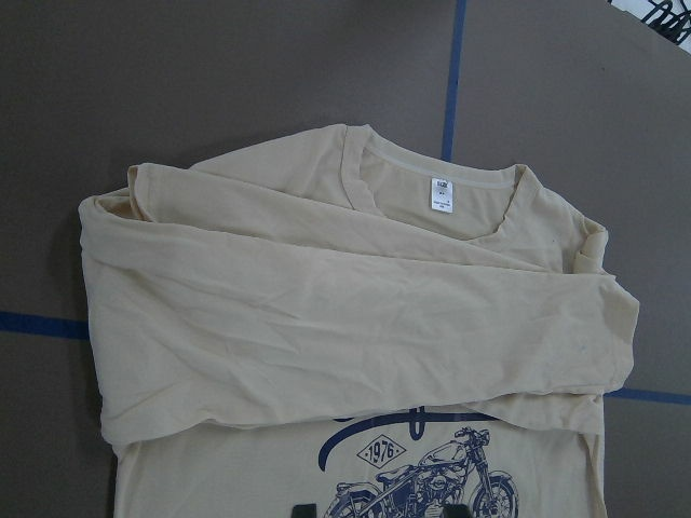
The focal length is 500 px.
**Question:** At what distance from the camera does pixel (507, 474) appear?
**Answer:** About 40.5 cm.

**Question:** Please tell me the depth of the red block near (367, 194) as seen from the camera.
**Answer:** I don't see any red block in this image.

**Question:** folded sleeves visible?
**Answer:** Yes.

